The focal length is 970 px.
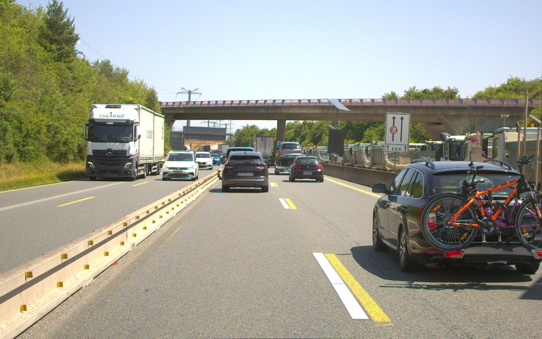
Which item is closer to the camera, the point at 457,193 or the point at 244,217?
the point at 457,193

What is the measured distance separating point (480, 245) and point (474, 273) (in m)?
1.61

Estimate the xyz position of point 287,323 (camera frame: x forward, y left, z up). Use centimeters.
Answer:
(884, -16, -142)

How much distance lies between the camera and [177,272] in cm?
1230

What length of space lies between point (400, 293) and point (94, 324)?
369 cm

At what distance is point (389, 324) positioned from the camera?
8.72 metres

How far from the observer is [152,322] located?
28.4ft

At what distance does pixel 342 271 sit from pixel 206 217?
10.4 meters

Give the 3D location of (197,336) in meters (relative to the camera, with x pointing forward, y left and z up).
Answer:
(8.07, 0.60, -1.41)

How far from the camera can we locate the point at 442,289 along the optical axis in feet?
36.2

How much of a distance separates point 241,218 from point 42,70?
46.2 m

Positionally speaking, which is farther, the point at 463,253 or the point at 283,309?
the point at 463,253

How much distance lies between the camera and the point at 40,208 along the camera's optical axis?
25.0m

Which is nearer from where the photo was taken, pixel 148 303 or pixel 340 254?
pixel 148 303

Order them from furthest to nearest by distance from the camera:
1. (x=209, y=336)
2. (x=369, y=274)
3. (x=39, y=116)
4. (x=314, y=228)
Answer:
(x=39, y=116), (x=314, y=228), (x=369, y=274), (x=209, y=336)

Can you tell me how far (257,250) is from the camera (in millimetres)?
15105

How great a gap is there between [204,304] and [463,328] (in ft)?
8.70

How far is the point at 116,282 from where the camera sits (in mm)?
11446

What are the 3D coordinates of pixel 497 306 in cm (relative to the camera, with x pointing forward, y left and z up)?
(992, -234, -143)

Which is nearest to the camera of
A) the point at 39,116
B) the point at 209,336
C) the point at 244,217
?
the point at 209,336

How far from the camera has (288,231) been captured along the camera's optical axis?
62.1ft

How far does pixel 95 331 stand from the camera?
26.8 feet

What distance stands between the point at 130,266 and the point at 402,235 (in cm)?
368
